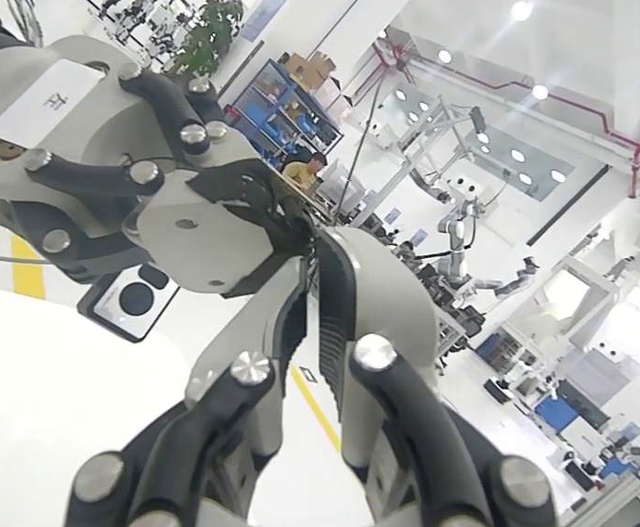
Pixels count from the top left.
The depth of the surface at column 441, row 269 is 4.24 m.
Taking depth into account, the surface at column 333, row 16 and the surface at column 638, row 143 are 4.50 m apart.
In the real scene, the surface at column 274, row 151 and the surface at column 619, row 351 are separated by 6.16 m, point to point.
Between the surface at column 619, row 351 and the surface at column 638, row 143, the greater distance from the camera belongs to the surface at column 619, row 351.
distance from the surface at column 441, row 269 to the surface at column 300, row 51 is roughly 3.28 m
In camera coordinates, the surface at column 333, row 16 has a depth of 5.10 m.
